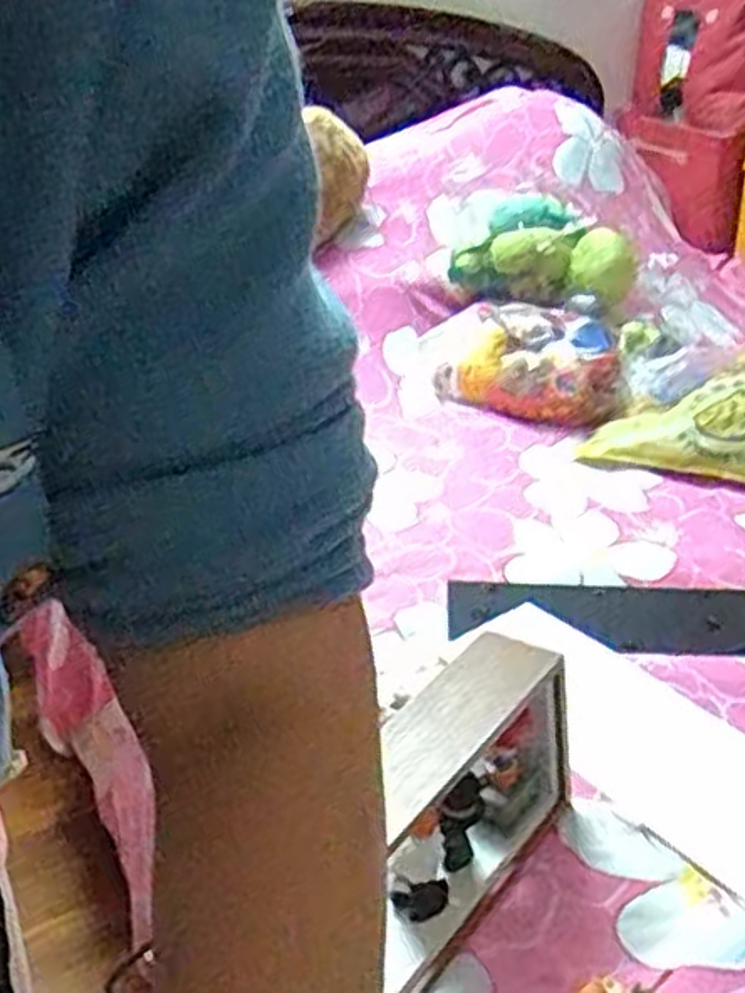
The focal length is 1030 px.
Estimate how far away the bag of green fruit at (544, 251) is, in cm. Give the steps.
Opposite edges: (450, 250), (639, 266)
Real size: about 33.2 cm
Size in pixels = sqrt((639 - 450)^2 + (266 - 250)^2) = 190 px
Distance from the camera = focal length * real size / size in pixels = 1030 * 33.2 / 190 = 180.0 cm
